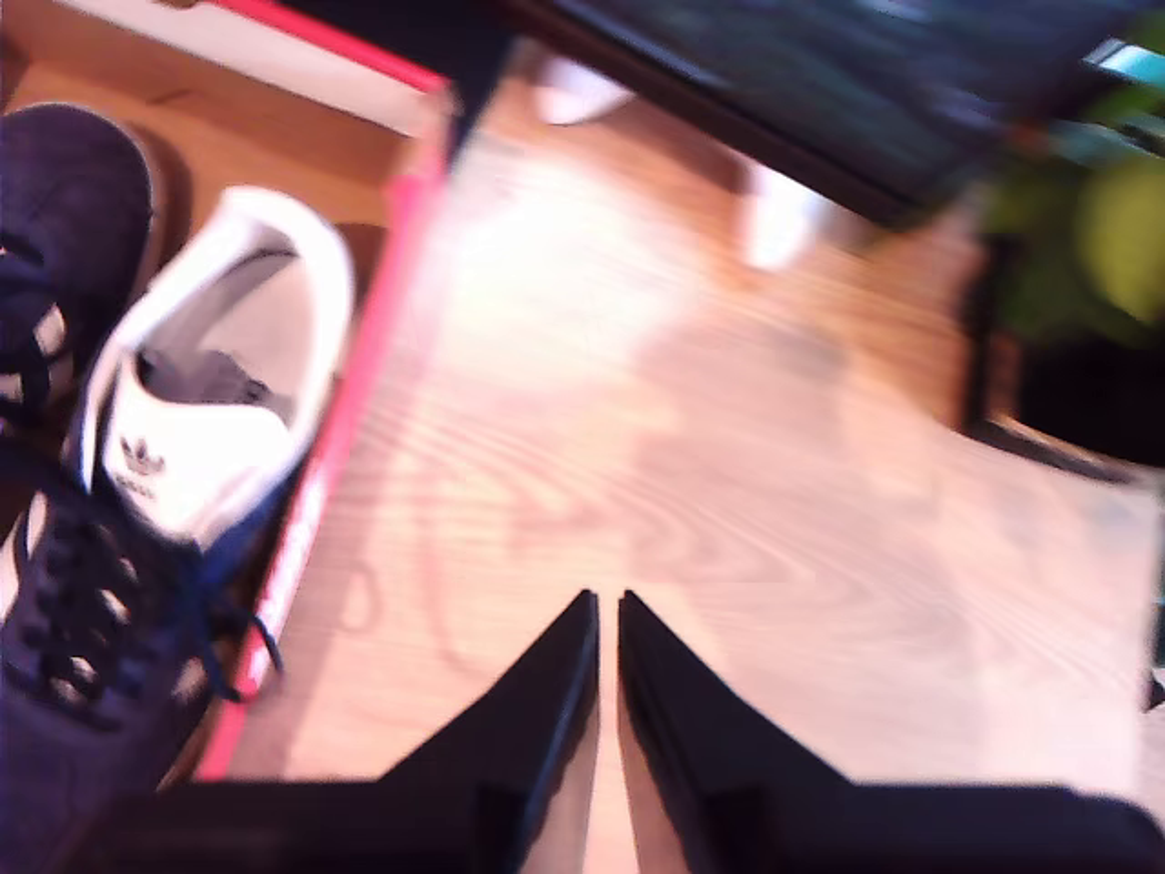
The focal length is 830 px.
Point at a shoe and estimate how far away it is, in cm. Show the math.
Pixel: (79, 181)
Edge pixels: (81, 108), (81, 374)
Apparent size = 374 - 108 = 266 px
Real size ≈ 10.9 cm
Distance from the camera = focal length * real size / apparent size = 830 * 10.9 / 266 = 34.0 cm
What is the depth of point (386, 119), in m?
0.315
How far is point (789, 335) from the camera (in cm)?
44.9
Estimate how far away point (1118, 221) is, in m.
0.302
